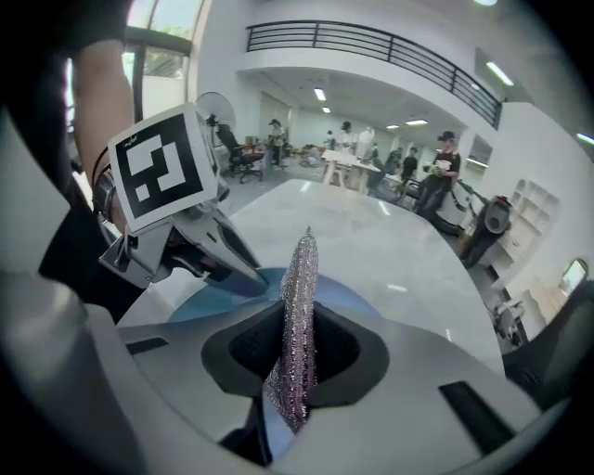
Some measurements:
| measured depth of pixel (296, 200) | 42 cm |
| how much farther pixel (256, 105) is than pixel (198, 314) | 312 cm |
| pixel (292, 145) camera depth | 433 cm |
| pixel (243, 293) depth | 15 cm |
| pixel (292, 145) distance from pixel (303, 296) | 521 cm |
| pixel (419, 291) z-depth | 21 cm |
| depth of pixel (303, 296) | 9 cm |
